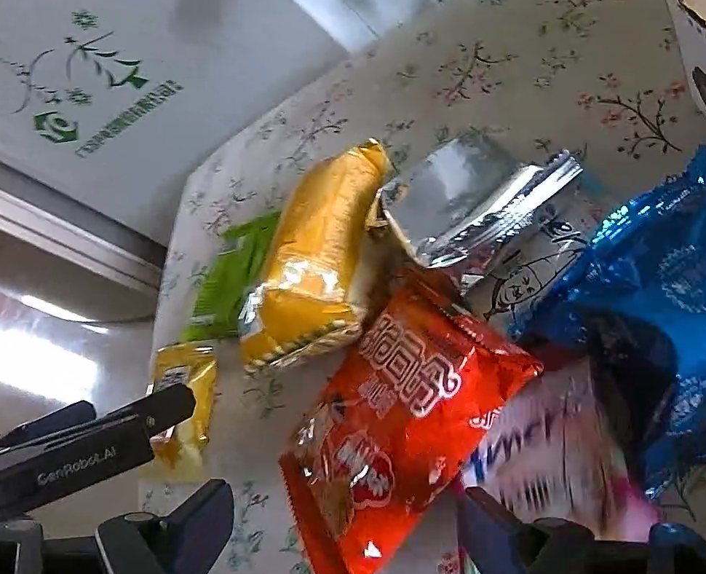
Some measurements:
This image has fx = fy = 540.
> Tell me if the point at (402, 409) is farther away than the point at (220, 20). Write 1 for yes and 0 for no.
0
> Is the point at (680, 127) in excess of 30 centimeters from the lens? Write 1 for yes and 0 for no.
0
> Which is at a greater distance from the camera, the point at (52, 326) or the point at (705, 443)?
the point at (52, 326)
